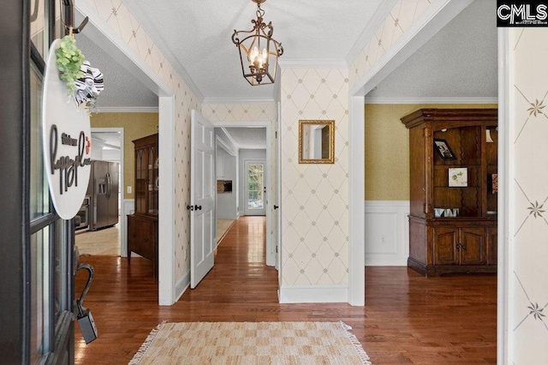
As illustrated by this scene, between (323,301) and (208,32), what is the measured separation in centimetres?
264

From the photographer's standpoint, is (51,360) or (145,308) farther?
(145,308)

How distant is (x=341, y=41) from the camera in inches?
108

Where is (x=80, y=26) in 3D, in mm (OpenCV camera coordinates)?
(-514, -416, 849)

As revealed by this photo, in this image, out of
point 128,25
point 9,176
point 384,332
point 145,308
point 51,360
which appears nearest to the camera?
point 9,176

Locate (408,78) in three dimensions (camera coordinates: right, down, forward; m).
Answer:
(1.55, -1.20, 3.69)

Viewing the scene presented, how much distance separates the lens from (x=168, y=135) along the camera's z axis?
10.1 ft

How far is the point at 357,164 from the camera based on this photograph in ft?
10.1

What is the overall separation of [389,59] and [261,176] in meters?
9.34

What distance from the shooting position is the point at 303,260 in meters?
3.15

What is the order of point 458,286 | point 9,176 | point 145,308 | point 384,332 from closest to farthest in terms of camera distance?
point 9,176 → point 384,332 → point 145,308 → point 458,286

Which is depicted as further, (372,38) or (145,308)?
(145,308)

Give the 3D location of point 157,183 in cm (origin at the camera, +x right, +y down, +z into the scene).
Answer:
(-151, 2, 411)

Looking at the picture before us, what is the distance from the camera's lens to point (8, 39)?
49cm

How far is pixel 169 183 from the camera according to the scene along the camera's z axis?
309 cm

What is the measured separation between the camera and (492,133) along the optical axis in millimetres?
4184

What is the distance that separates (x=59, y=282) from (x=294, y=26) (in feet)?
7.61

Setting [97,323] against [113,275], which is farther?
[113,275]

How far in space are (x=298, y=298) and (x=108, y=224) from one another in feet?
21.2

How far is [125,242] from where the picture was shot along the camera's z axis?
4.99m

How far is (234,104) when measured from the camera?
4.63 m

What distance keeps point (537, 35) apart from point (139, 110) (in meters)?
5.08

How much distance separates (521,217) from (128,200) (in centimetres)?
517
